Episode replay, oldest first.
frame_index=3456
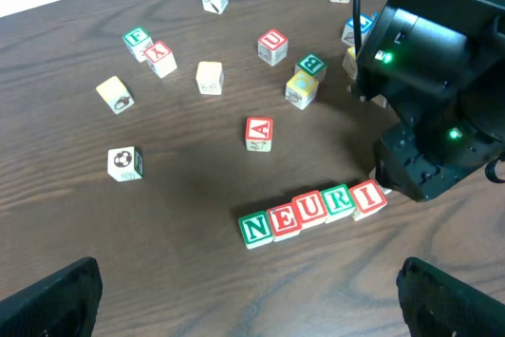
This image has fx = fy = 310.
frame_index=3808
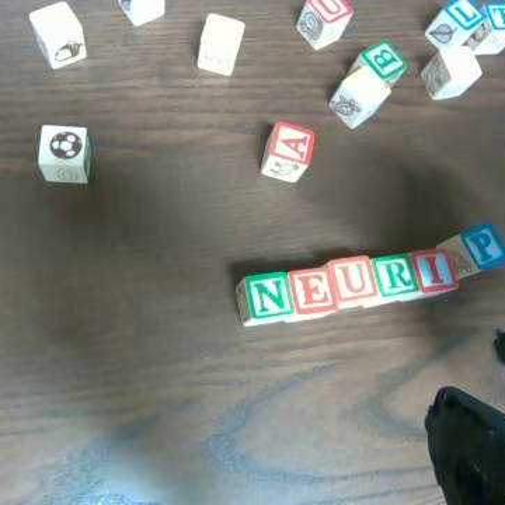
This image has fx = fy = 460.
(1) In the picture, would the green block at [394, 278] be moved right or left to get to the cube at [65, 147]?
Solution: left
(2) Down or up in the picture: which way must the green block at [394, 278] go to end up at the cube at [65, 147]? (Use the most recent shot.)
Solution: up
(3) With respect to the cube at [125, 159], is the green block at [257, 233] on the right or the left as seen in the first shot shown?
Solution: right
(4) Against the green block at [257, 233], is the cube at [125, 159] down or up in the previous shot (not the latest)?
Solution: up
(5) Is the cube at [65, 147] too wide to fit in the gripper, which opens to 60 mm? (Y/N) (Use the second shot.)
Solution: N
